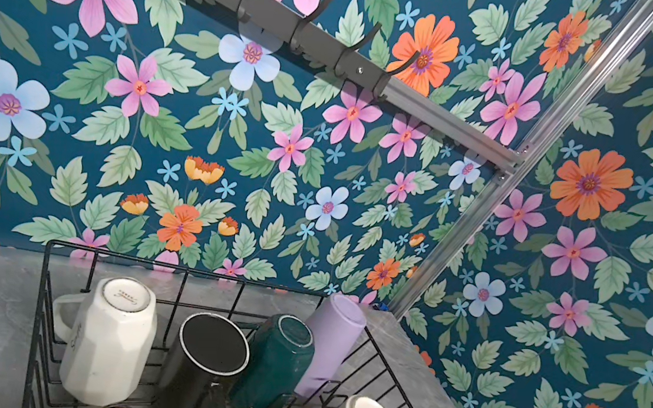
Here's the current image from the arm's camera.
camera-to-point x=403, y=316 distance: 101 cm
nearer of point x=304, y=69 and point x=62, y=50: Point x=62, y=50
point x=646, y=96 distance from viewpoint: 78 cm
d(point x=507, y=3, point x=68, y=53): 61 cm
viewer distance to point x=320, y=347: 52 cm
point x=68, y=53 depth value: 44 cm
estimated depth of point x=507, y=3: 67 cm
